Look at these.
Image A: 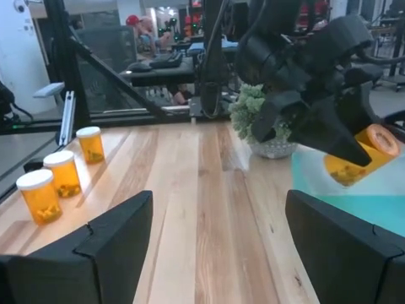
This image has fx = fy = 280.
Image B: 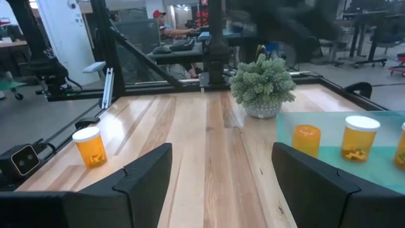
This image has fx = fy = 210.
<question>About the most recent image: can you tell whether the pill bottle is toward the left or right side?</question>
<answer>Right</answer>
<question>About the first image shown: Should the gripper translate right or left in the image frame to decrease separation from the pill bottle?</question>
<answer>Left</answer>
